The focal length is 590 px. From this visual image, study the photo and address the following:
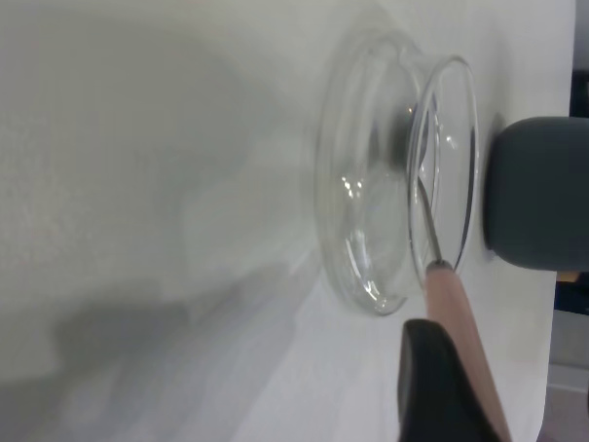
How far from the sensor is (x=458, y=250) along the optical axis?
0.311 meters

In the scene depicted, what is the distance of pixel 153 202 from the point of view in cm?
11.0

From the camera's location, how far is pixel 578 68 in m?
1.241

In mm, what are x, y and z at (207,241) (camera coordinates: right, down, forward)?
(-18, 4, 125)

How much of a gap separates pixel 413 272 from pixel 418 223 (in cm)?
2.1

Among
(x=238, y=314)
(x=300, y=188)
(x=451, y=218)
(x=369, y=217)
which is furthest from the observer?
(x=451, y=218)

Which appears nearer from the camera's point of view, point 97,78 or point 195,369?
point 97,78

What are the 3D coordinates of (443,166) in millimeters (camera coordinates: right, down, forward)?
(69, -25, 277)

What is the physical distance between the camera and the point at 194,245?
12.1 centimetres

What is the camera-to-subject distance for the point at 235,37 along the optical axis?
129mm

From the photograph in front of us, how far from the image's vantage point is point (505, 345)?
489 mm

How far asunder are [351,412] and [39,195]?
14.4 cm

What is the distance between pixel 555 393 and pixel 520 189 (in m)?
1.687

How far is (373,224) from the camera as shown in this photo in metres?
0.206

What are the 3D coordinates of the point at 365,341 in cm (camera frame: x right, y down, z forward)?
(2.5, 4.2, 20.7)

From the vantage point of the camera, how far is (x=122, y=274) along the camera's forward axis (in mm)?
104

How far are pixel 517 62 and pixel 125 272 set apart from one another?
403mm

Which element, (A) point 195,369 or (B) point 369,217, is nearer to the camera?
(A) point 195,369

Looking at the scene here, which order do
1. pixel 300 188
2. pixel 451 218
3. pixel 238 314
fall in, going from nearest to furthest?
pixel 238 314 → pixel 300 188 → pixel 451 218

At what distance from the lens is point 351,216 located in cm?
18.9

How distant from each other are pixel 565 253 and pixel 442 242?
0.322 feet

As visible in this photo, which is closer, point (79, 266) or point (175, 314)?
point (79, 266)

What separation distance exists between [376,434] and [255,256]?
11.7 centimetres
